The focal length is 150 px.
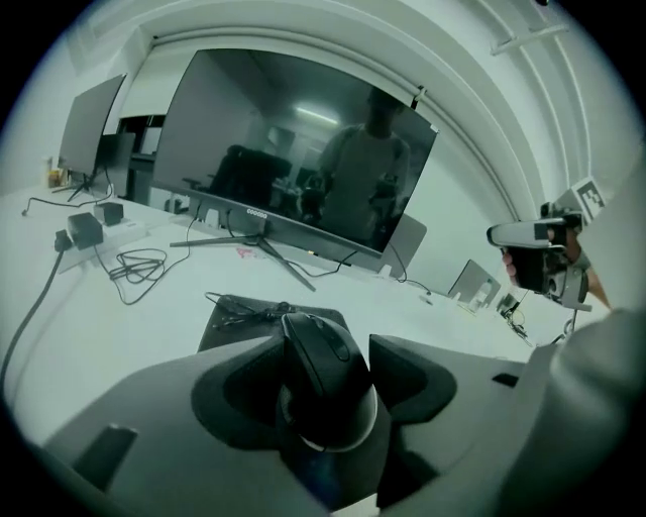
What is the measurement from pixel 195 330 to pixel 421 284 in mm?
839

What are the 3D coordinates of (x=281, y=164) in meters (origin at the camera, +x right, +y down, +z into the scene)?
(-0.086, -0.190, 0.267)

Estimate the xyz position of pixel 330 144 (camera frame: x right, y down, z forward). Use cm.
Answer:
(1.1, -22.8, 26.0)

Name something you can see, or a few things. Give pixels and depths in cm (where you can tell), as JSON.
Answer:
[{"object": "monitor", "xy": [294, 152], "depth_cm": 26.0}, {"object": "computer mouse", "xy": [315, 389]}]

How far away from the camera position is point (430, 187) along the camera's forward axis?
51.0 centimetres

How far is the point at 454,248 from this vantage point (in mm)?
638

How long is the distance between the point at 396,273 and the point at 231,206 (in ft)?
1.93

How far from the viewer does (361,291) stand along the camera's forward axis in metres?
0.42

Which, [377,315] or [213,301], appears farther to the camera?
[377,315]

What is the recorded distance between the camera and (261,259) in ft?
1.19

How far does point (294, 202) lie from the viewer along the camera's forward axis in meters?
0.30

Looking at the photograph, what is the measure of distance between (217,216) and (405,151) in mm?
534

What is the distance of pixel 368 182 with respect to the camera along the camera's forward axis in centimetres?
29.9

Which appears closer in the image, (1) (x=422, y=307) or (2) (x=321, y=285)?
(2) (x=321, y=285)

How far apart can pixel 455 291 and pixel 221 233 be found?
3.800 feet

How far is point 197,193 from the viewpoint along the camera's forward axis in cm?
26.4

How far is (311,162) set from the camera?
271mm
